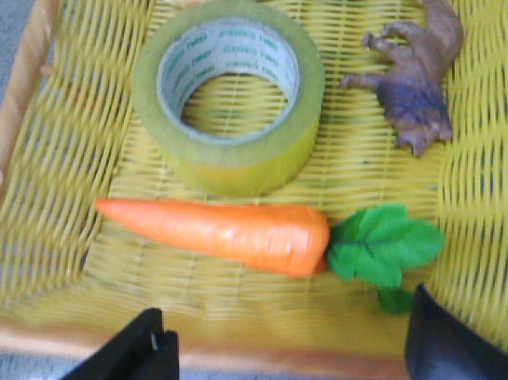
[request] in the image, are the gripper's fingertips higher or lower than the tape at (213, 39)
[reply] lower
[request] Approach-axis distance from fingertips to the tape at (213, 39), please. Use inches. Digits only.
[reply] 8.2
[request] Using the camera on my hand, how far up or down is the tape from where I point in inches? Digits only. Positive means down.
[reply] -2.8
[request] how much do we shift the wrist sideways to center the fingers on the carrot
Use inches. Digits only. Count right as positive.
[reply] -0.3
